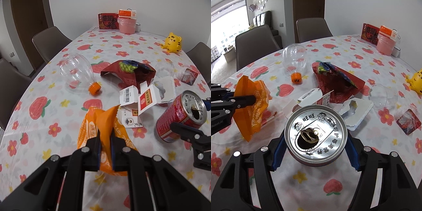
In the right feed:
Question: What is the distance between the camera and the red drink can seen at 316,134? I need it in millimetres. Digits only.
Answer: 91

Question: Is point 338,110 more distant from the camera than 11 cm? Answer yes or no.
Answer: yes

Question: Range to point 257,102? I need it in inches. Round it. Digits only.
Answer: 6

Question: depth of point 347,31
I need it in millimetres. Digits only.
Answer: 794

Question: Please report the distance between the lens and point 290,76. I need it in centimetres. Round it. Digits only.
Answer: 30

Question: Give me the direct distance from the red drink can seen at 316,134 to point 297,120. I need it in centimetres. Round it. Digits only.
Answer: 2

